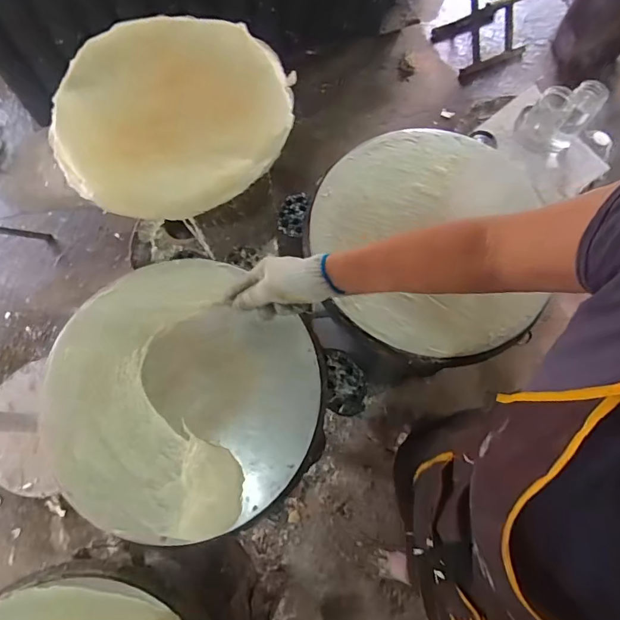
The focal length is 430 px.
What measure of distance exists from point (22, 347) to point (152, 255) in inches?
28.76

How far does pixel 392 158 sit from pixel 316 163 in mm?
1171

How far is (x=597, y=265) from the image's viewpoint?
303 millimetres

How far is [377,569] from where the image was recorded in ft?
4.04

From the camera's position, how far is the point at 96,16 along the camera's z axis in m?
1.37

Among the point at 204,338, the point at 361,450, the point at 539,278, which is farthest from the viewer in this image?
the point at 361,450

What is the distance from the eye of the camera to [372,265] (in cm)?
48.3

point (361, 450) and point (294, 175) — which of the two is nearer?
point (361, 450)

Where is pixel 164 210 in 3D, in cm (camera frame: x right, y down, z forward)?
(-22.1, -15.2, 65.6)

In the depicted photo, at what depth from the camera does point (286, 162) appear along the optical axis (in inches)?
71.08

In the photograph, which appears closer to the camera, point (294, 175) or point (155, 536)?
point (155, 536)

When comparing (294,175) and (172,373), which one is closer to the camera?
(172,373)

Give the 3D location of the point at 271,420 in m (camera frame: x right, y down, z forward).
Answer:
(-0.054, 0.156, 0.610)

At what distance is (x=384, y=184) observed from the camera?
695mm

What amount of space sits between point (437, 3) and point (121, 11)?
1.47 metres

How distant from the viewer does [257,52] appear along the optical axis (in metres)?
0.73

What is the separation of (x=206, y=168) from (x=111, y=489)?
0.48m

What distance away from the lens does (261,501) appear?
579 mm

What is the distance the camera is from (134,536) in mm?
565

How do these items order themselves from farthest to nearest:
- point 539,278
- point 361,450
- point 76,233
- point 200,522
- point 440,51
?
1. point 440,51
2. point 76,233
3. point 361,450
4. point 200,522
5. point 539,278

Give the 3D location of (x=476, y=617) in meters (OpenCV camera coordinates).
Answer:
(0.169, 0.312, 0.437)

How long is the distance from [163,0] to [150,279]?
1.26m

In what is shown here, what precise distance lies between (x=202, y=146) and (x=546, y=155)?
34.96 inches
